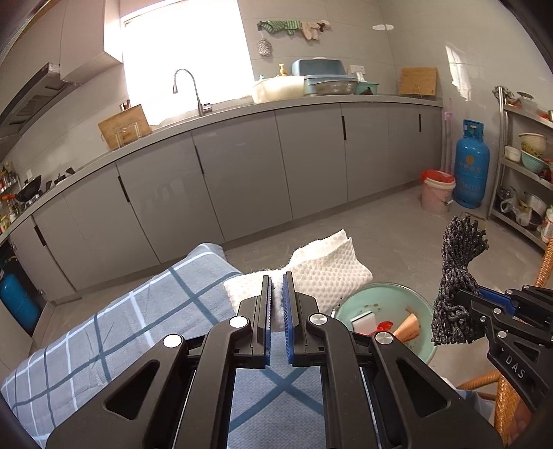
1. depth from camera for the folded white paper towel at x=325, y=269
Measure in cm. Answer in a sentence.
The distance from the camera to the folded white paper towel at x=325, y=269 is 14.1 cm.
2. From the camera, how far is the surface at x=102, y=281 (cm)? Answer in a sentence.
In this image, the depth of the surface at x=102, y=281 is roughly 104.7 cm.
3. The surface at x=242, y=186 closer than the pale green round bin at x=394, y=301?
no
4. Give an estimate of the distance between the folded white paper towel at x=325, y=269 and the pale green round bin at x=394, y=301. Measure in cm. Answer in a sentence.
A straight line from the folded white paper towel at x=325, y=269 to the pale green round bin at x=394, y=301 would be 37.1 cm long.
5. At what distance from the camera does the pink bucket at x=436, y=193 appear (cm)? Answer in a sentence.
The estimated depth of the pink bucket at x=436, y=193 from the camera is 107.9 cm.
